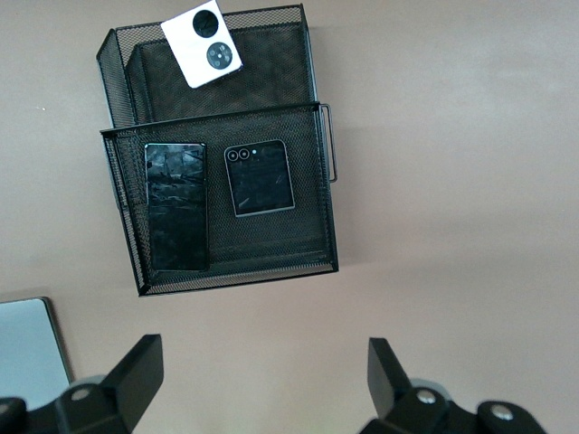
Q1. will need to grip the slab, how wide is it
Roughly is fine.
A1. 0.07 m, roughly.

Q2. What's the biggest dimension of the slab? Roughly is fine.
A2. Roughly 0.16 m.

Q3. What's the camera's distance to the lilac-white phone near (205, 43)? Roughly is fine.
A3. About 0.43 m.

Q4. How wide should I open the fingers to get around the folded phone near (260, 178)? Roughly is fine.
A4. That'd be about 0.07 m.

